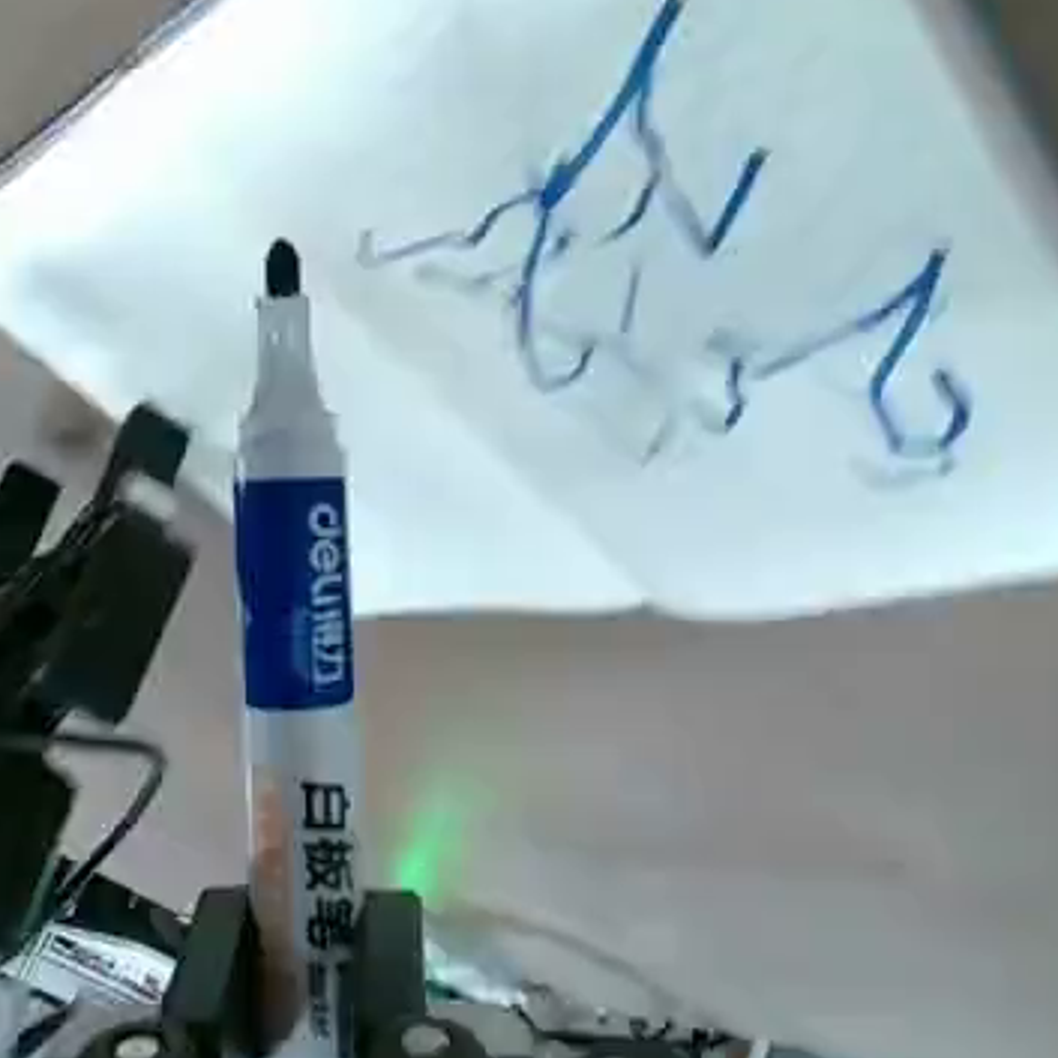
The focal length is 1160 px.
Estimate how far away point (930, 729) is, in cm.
36.5
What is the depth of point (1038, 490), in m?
0.25
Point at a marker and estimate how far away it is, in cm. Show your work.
Position in the image: (295, 555)
Edges: (246, 743), (357, 740)
Size in the image = sqrt((357 - 246)^2 + (743 - 740)^2) = 111 px
Actual size: about 1.4 cm
Distance = focal length * actual size / size in the image = 1160 * 1.4 / 111 = 14.6 cm
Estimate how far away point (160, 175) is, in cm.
26.7
